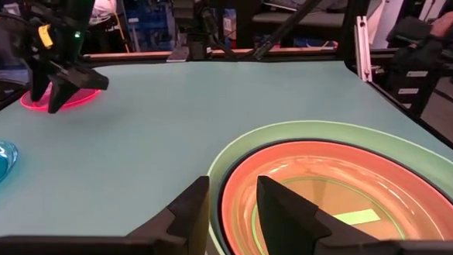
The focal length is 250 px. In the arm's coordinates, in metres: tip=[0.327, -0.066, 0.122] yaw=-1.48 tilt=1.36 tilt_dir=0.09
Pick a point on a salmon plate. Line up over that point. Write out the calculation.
Salmon plate: at (269, 167)
Where the gripper would land: below the image
Error right in the image ~ 0.052 m
Error up in the image ~ 0.126 m
Image right, in the arm's axes = (cos(yaw), sin(yaw)) = (cos(-1.48), sin(-1.48)) = (0.091, -0.996)
Image up, in the arm's axes = (-sin(yaw), cos(yaw)) = (0.996, 0.091)
Move = error right * image right + error up * image up = 0.052 * (0.091, -0.996) + 0.126 * (0.996, 0.091) = (0.130, -0.040) m
Goal = tip + move = (0.327, -0.066) + (0.130, -0.040) = (0.457, -0.106) m
Length of the move = sqrt(0.130**2 + (-0.040)**2) = 0.136 m
Lined up already (within 0.02 m)? 0.136 >= 0.02, so no
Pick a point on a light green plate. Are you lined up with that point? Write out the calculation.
Light green plate: at (392, 143)
Where the gripper would land: below the image
Error right in the image ~ 0.199 m
Error up in the image ~ 0.160 m
Image right, in the arm's axes = (cos(yaw), sin(yaw)) = (cos(-1.48), sin(-1.48)) = (0.091, -0.996)
Image up, in the arm's axes = (-sin(yaw), cos(yaw)) = (0.996, 0.091)
Move = error right * image right + error up * image up = 0.199 * (0.091, -0.996) + 0.160 * (0.996, 0.091) = (0.177, -0.184) m
Goal = tip + move = (0.327, -0.066) + (0.177, -0.184) = (0.504, -0.250) m
Length of the move = sqrt(0.177**2 + (-0.184)**2) = 0.255 m
Lined up (within 0.02 m)? 0.255 >= 0.02, so no
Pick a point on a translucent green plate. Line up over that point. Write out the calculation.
Translucent green plate: at (346, 132)
Where the gripper would land: below the image
Error right in the image ~ 0.157 m
Error up in the image ~ 0.185 m
Image right, in the arm's axes = (cos(yaw), sin(yaw)) = (cos(-1.48), sin(-1.48)) = (0.091, -0.996)
Image up, in the arm's axes = (-sin(yaw), cos(yaw)) = (0.996, 0.091)
Move = error right * image right + error up * image up = 0.157 * (0.091, -0.996) + 0.185 * (0.996, 0.091) = (0.199, -0.140) m
Goal = tip + move = (0.327, -0.066) + (0.199, -0.140) = (0.526, -0.206) m
Length of the move = sqrt(0.199**2 + (-0.140)**2) = 0.243 m
Lined up already (within 0.02 m)? 0.243 >= 0.02, so no
